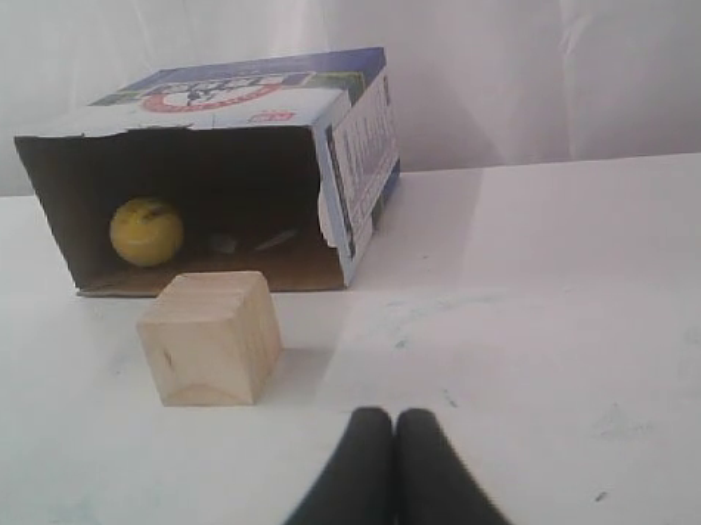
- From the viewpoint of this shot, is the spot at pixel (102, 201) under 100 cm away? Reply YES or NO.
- YES
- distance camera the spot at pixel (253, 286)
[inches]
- 17.8 in
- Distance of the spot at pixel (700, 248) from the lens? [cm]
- 52.3 cm
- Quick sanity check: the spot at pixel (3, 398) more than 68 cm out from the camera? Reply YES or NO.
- NO
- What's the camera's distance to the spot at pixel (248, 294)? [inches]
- 17.5 in
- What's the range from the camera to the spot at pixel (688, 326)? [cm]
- 43.9 cm
